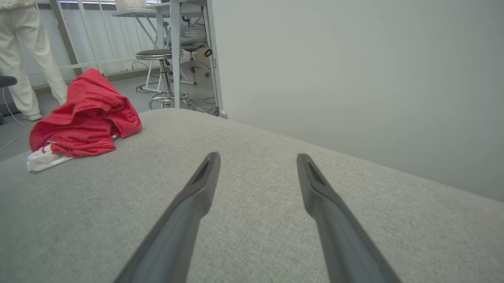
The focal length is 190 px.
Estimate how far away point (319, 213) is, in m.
0.076
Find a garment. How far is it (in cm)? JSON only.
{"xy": [97, 115], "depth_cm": 35.0}
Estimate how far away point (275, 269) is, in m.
0.160
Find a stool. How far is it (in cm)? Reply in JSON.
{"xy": [158, 54], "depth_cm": 123.8}
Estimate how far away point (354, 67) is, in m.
0.453
